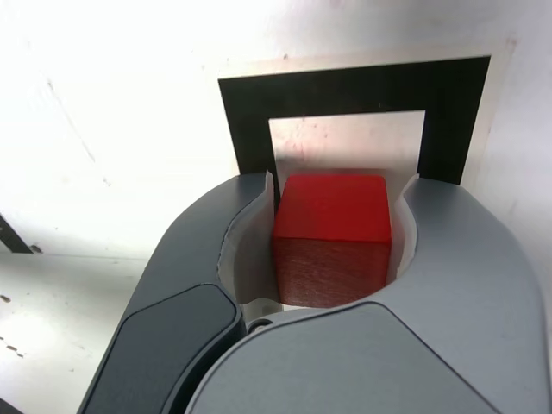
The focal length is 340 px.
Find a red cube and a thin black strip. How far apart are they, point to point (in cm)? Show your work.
Red cube: at (332, 226), depth: about 11.6 cm
Thin black strip: at (443, 88), depth: about 12.1 cm
Gap in the image plane: about 6.5 cm
Depth gap = 12.1 - 11.6 = 0.5 cm
Total distance = sqrt(gap in the image plane^2 + depth gap^2) = sqrt(6.5^2 + 0.5^2) = 6.5 cm
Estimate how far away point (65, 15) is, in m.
0.129
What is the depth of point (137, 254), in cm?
21.7
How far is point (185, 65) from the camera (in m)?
0.133
